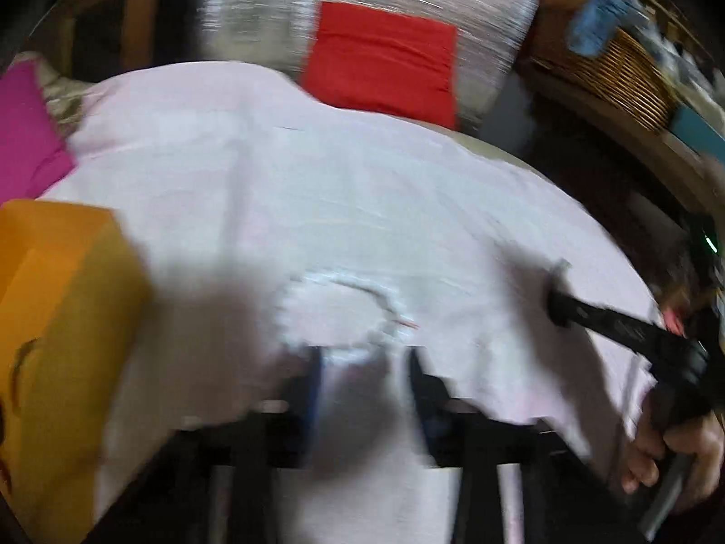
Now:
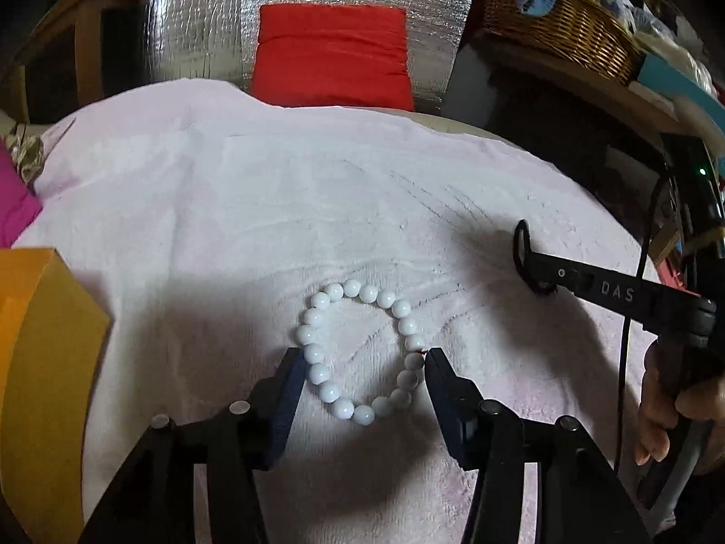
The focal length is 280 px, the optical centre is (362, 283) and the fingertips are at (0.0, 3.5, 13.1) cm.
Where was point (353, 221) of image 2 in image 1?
[399, 231]
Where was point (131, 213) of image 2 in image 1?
[177, 186]
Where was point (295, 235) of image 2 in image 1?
[345, 236]
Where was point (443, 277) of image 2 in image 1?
[476, 296]
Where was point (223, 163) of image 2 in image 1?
[275, 153]
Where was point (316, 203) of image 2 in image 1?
[365, 209]
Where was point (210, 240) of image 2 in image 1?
[262, 228]
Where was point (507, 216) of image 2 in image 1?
[535, 247]
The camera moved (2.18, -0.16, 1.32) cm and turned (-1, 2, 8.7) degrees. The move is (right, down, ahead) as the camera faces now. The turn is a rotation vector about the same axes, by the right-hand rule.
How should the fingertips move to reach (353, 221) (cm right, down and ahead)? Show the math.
In image 1: (399, 231)
Lens distortion: small
Corrected for the turn = (399, 231) rotated by (1, -2, -8.7) degrees = (381, 222)
Disparity in x = 381 − 353 = 28 px
Pixels from centre = 381 − 362 = 19 px
Depth = (focal length × move right − pixels from centre × move ahead) ÷ disparity = (280 × 2.18 − 19 × 1.32) ÷ 28 = (610.4 − 25.08) ÷ 28 = 585.32 ÷ 28 = 20.9 cm
Right of the camera = (x − centre x) × depth ÷ focal length = (353 − 362) × 20.9 ÷ 280 = -0.7 cm
Down from the camera = (y − centre y) × depth ÷ focal length = (221 − 283) × 20.9 ÷ 280 = -4.6 cm
Offset = (right, down, depth) − fingertips = (-0.7, -4.6, 20.9) − (0.0, 3.5, 13.1) = (-0.7, -8.1, 7.8) cm
Between the fingers? no
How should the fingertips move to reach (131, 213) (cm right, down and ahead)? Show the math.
In image 1: (177, 186)
Lens distortion: too large to triangulate
Depth ≈ 18.4 cm
Right of the camera ≈ -21.1 cm
Down from the camera ≈ -6.3 cm
Offset = (right, down, depth) − fingertips = (-21.1, -6.3, 18.4) − (0.0, 3.5, 13.1) = (-21.1, -9.8, 5.3) cm
Between the fingers? no
